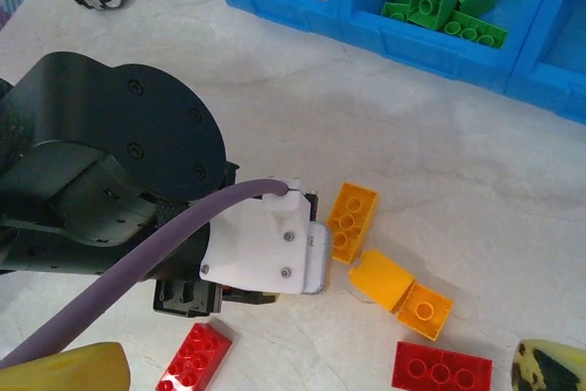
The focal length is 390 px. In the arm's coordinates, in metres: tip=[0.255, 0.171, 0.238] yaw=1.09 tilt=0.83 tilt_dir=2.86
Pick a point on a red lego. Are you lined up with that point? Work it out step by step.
Red lego: at (443, 374)
Spot straight below the gripper: (383, 358)
Gap right in the image ≈ 0.042 m
Gap up in the image ≈ -0.011 m
Image right, in the arm's axes = (cos(yaw), sin(yaw)) = (cos(1.09), sin(1.09)) = (0.462, 0.887)
Image up, in the arm's axes = (-sin(yaw), cos(yaw)) = (-0.887, 0.462)
Move = gap right × image right + gap up × image up = 0.042 × (0.462, 0.887) + (-0.011) × (-0.887, 0.462) = (0.029, 0.032) m
Target = tip + move = (0.255, 0.171) + (0.029, 0.032) = (0.284, 0.203) m
Length of the move = √(0.029² + 0.032²) = 0.043 m
Lined up (within 0.02 m)? 0.043 ≥ 0.02, so no
